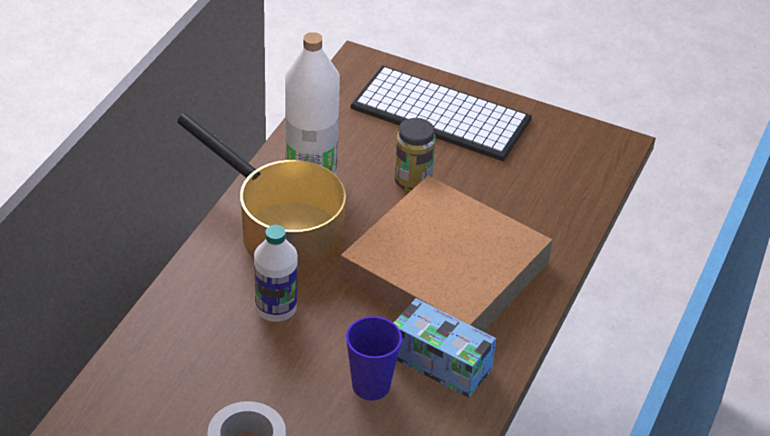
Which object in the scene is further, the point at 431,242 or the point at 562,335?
the point at 562,335

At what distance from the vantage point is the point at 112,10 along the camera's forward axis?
160.36 inches

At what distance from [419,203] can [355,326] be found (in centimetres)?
34.4

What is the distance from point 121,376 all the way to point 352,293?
1.291 ft

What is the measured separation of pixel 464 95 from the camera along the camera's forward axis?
2873 mm

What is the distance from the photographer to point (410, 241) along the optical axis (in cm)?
254.0

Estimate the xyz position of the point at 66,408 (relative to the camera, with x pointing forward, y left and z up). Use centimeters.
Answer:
(233.3, 47.0, -28.1)

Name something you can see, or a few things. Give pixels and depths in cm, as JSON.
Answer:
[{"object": "cup", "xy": [372, 355], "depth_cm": 238.5}, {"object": "box", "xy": [444, 348], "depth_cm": 235.2}]

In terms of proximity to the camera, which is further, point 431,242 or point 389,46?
point 389,46

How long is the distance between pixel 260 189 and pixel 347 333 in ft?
1.318

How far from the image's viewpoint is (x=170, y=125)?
2.838m

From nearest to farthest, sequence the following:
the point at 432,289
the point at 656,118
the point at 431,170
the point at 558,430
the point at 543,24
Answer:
the point at 432,289
the point at 431,170
the point at 558,430
the point at 656,118
the point at 543,24

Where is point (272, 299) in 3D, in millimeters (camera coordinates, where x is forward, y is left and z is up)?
(2441, 173, -126)

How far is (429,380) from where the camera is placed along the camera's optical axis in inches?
94.56

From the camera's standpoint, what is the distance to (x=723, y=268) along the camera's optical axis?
2.046m

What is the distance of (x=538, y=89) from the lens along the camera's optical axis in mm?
3912

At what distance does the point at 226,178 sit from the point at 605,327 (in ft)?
2.826

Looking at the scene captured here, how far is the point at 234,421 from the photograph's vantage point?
228.9 centimetres
